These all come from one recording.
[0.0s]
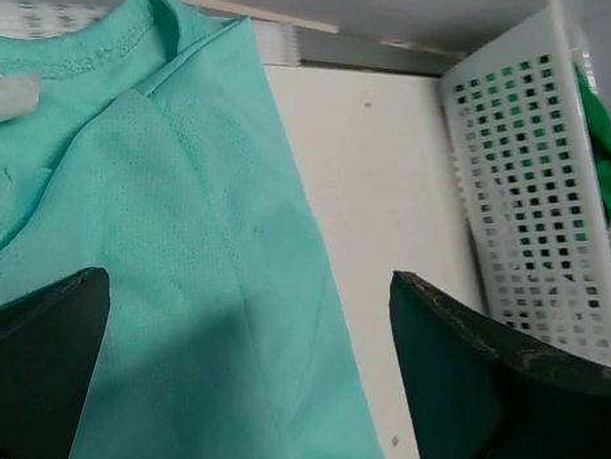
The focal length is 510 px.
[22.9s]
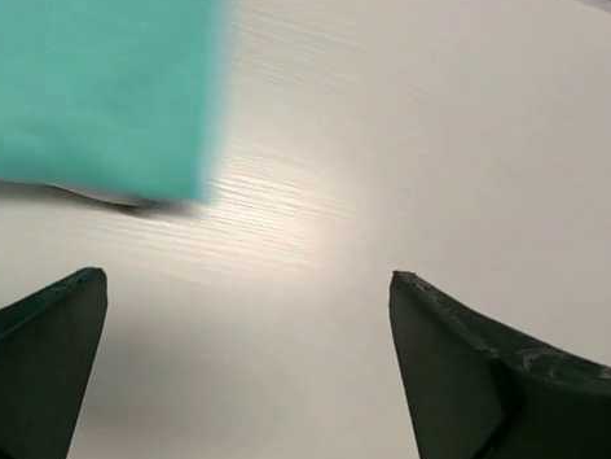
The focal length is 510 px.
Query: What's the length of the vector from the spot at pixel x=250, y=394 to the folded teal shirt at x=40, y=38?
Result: 0.265 meters
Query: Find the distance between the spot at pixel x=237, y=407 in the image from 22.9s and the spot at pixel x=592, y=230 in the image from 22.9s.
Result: 0.328 meters
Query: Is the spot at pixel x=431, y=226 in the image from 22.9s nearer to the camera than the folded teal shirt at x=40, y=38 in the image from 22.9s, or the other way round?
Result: The folded teal shirt at x=40, y=38 in the image from 22.9s
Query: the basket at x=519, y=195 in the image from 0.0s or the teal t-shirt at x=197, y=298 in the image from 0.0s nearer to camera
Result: The teal t-shirt
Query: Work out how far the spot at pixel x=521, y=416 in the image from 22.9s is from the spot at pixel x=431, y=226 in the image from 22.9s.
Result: 0.337 meters
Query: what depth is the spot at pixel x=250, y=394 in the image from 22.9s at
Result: 0.358 meters
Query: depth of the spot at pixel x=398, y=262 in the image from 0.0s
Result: 0.331 meters
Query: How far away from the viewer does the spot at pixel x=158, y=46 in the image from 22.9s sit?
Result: 0.297 meters
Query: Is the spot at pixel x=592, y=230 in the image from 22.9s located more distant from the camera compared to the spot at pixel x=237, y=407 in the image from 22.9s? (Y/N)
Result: Y
